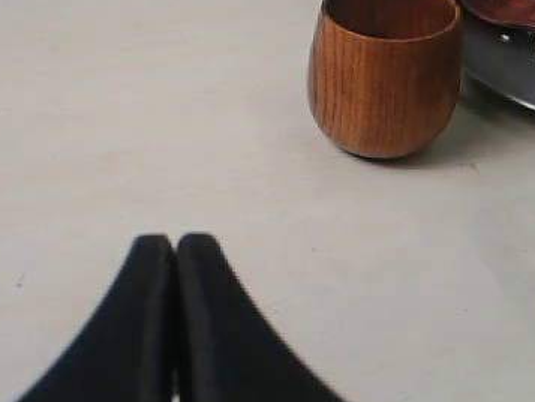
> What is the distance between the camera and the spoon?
~48.2 cm
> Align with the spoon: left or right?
right
